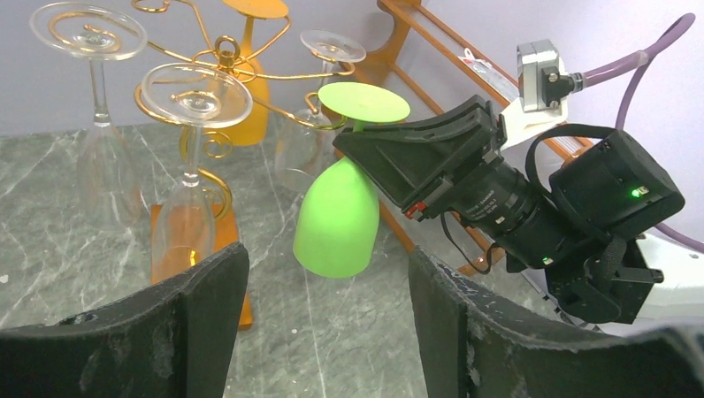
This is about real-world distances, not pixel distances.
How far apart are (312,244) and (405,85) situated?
0.593 metres

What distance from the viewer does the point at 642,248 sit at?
0.310 meters

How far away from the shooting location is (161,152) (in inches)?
26.43

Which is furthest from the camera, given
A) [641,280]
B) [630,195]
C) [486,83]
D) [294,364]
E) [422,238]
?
[422,238]

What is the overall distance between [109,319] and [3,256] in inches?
21.78

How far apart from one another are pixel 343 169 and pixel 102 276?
1.235ft

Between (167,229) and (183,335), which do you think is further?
(167,229)

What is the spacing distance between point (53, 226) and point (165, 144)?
0.236 metres

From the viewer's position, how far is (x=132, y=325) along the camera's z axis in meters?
0.071

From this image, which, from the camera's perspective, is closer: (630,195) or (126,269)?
(630,195)

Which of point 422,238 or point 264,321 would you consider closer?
point 264,321

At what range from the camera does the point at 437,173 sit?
0.297 metres

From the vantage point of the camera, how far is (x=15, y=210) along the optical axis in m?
0.506

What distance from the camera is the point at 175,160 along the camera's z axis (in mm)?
668

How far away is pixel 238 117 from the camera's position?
0.250 meters

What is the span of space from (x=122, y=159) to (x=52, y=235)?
0.819ft

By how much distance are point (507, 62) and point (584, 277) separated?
57.4cm

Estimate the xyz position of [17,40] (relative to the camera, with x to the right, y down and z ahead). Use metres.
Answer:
(-0.464, -0.220, 0.516)

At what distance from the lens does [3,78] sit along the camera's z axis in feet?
1.761

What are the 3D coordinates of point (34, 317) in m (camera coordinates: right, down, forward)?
(-0.370, 0.139, 0.428)

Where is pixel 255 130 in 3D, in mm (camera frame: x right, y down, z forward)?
(-124, -88, 487)

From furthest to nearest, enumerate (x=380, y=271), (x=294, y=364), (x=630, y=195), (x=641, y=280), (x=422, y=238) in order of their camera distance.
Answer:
(x=422, y=238), (x=380, y=271), (x=294, y=364), (x=641, y=280), (x=630, y=195)

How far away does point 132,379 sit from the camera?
67 mm
